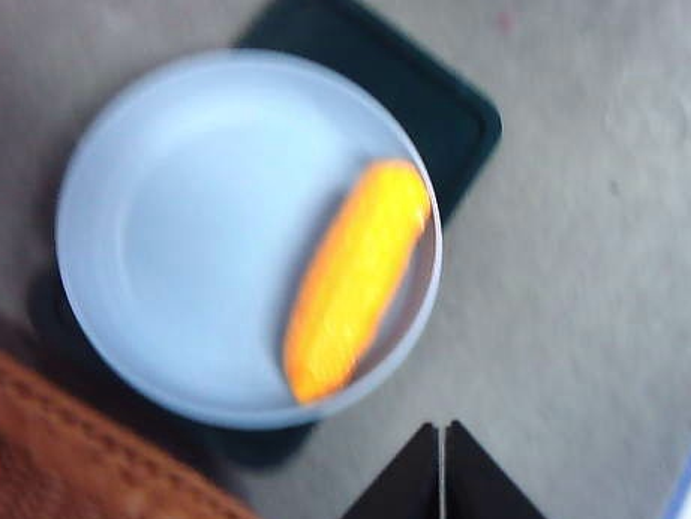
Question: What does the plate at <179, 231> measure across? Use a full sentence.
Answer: The plate at <179, 231> measures 0.203 metres across.

